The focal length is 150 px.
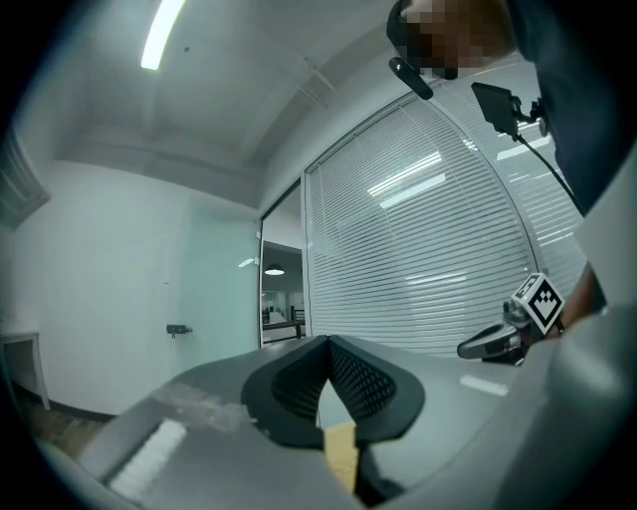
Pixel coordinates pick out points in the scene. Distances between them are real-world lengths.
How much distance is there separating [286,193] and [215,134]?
5.177 feet

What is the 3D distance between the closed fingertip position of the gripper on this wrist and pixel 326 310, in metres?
0.76

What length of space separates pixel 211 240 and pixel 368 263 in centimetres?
150.2

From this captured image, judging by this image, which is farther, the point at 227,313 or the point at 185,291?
the point at 227,313

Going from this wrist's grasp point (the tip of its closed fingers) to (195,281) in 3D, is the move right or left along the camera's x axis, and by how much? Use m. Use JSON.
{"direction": "left", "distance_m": 1.168}

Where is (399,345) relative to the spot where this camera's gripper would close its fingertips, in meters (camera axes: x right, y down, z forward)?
(0.317, 0.320, 0.430)

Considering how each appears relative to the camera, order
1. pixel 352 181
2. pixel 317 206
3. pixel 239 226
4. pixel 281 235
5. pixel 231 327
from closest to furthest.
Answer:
1. pixel 352 181
2. pixel 317 206
3. pixel 231 327
4. pixel 239 226
5. pixel 281 235

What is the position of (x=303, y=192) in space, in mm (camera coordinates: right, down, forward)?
(-157, -520, 1159)

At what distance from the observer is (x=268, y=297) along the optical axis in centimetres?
189.9

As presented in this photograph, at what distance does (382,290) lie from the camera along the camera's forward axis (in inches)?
25.24

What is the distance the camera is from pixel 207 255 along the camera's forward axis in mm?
1268

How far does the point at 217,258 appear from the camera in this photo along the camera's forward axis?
4.357 ft

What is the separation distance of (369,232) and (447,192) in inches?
15.55

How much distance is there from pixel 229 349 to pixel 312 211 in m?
1.43

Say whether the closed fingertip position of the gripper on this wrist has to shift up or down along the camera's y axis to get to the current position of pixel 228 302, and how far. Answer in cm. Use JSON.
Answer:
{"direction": "down", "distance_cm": 38.8}

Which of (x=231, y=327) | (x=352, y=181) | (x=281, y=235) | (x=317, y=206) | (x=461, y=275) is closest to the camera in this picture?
(x=461, y=275)

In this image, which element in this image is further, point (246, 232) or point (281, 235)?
point (281, 235)

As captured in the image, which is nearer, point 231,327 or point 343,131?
point 343,131

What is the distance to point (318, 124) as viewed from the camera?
3.799 ft

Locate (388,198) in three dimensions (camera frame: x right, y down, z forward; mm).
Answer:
(327, -287, 681)

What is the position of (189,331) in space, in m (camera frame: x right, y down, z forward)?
(-1.122, 0.631, 0.948)

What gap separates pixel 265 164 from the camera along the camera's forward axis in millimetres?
2041

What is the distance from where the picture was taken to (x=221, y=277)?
130.8cm

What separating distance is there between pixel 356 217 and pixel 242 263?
128.8 cm

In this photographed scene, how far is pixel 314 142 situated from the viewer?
1150 mm

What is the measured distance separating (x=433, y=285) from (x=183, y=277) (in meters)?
1.77

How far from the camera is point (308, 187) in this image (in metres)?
1.15
